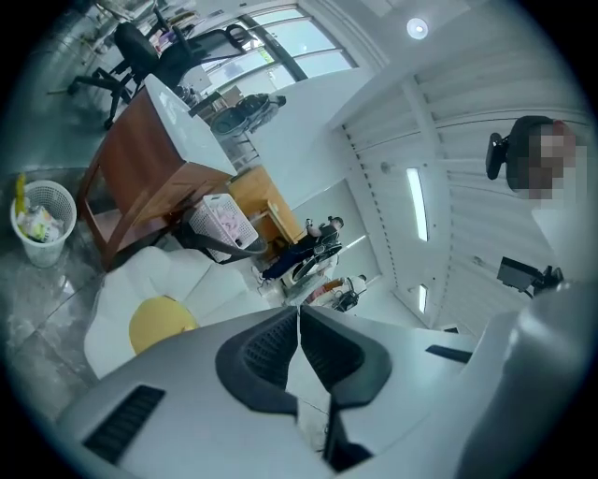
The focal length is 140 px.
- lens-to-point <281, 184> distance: 10 ft.
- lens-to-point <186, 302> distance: 2 ft.
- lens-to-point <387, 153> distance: 7 ft.
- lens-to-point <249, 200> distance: 10 ft.
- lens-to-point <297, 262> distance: 7 ft.
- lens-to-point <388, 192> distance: 9 ft.
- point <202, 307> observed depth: 2 ft.
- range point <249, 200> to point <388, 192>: 10 ft.
